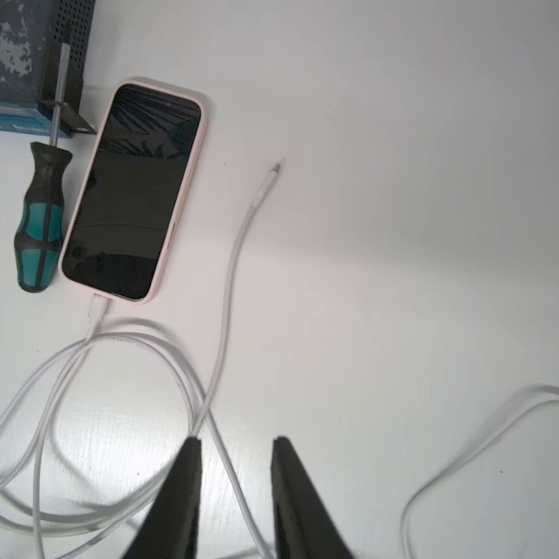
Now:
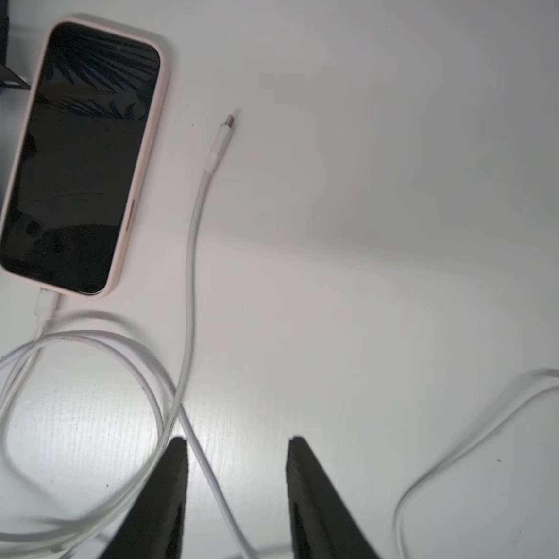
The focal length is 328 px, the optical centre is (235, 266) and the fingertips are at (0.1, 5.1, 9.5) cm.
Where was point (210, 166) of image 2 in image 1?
[256, 201]
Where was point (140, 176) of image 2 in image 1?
[181, 203]
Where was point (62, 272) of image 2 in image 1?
[113, 281]
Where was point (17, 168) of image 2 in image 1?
[82, 196]
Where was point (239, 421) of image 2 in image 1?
[259, 423]
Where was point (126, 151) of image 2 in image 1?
[169, 184]
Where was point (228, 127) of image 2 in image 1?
[275, 172]
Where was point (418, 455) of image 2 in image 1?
[423, 461]
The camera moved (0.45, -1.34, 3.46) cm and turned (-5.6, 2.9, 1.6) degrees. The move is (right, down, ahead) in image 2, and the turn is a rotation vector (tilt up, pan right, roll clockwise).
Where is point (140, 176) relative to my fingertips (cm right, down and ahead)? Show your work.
Match in image 1: (181, 203)
Lens distortion: small
With the camera's turn undone = (181, 203) rotated by (5.6, -2.9, -1.6) degrees = (160, 170)
Shift in x = 160 - 140 = 20 px
Pixels from centre = 160 - 235 = -75 px
Depth = (focal length * move right - pixels from centre * move ahead) / shift = (328 * 0.45 - (-75) * 3.46) / 20 = (147.6 - (-259.5)) / 20 = 407.1 / 20 = 20.4 cm
Right of the camera: about -5.9 cm
Down from the camera: about -5.3 cm
From the fingertips = (right, down, depth) - fingertips = (-5.9, -5.3, 20.4) - (0.1, 5.1, 9.5) = (-6.0, -10.4, 10.9) cm
Between the fingers? no
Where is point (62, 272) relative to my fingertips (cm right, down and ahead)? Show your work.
Match in image 1: (113, 281)
Lens distortion: small
With the camera's turn undone = (113, 281) rotated by (5.6, -2.9, -1.6) degrees = (94, 253)
Shift in x = 94 - 62 = 32 px
Pixels from centre = 94 - 235 = -141 px
Depth = (focal length * move right - pixels from centre * move ahead) / shift = (328 * 0.45 - (-141) * 3.46) / 32 = (147.6 - (-487.86)) / 32 = 635.46 / 32 = 19.9 cm
Right of the camera = (x - centre x) * depth / focal length = (62 - 235) * 19.9 / 328 = -10.5 cm
Down from the camera = (y - centre y) * depth / focal length = (272 - 266) * 19.9 / 328 = 0.4 cm
From the fingertips = (right, down, depth) - fingertips = (-10.5, 0.4, 19.9) - (0.1, 5.1, 9.5) = (-10.6, -4.7, 10.4) cm
Between the fingers? no
